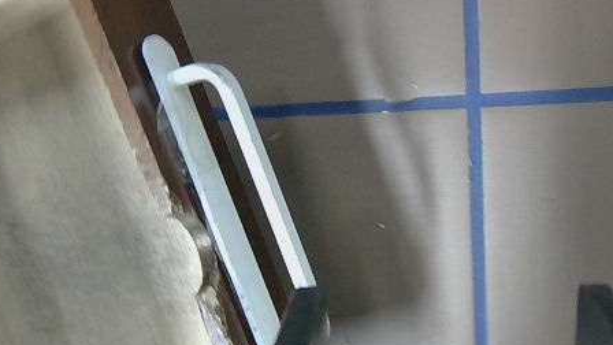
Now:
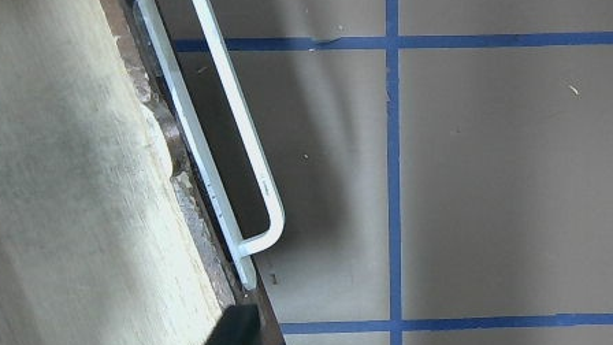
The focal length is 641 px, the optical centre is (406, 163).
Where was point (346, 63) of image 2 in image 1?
[424, 125]
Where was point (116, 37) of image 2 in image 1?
[135, 150]
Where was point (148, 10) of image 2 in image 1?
[175, 111]
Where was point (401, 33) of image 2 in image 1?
[484, 90]
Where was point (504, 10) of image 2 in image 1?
[606, 58]
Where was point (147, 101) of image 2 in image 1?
[169, 215]
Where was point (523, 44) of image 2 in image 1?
out of view
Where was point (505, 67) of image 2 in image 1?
[609, 126]
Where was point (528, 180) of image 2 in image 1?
out of view
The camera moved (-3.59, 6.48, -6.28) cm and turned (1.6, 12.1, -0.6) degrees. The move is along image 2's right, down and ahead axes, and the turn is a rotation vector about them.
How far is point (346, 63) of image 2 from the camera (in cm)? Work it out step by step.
In image 1: (424, 125)
Lens distortion: small
Corrected for the turn = (424, 125) rotated by (-1.6, -12.1, 0.6) degrees = (288, 142)
Disparity in y = 142 - 63 = 79 px
Pixels from centre = 142 - 163 = -21 px
Depth = (focal length × move down - pixels from centre × move ahead) / disparity = (641 × 6.48 - (-21) × (-6.28)) / 79 = (4153.68 - 131.88) / 79 = 4021.8 / 79 = 50.9 cm
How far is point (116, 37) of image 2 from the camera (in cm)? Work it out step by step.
In image 1: (135, 150)
Lens distortion: small
Corrected for the turn = (135, 150) rotated by (-1.6, -12.1, 0.6) degrees = (-43, 164)
Disparity in x = -43 - 116 = -159 px
Pixels from centre = -43 - 406 = -449 px
Depth = (focal length × move right - pixels from centre × move ahead) / disparity = (641 × (-3.59) - (-449) × (-6.28)) / (-159) = (-2301.19 - 2819.72) / (-159) = -5120.91 / (-159) = 32.2 cm
